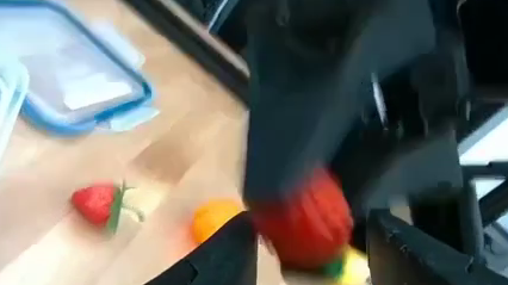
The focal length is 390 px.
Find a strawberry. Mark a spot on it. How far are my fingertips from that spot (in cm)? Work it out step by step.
Where the fingertips would meet: at (305, 225), depth ≈ 11.0 cm
Strawberry: at (105, 204), depth ≈ 28.3 cm
Ahead = object depth − fingertip depth = 28.3 − 11.0 = 17.3 cm
Right of the fingertips ≈ -13.0 cm
Down from the fingertips ≈ 1.5 cm
Total distance = √(ahead² + right² + down²) = √(17.3² + (-13.0)² + 1.5²) = 21.7 cm
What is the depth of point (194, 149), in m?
0.46
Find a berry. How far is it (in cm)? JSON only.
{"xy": [301, 220], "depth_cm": 9.2}
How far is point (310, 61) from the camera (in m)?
0.11
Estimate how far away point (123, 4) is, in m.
0.61
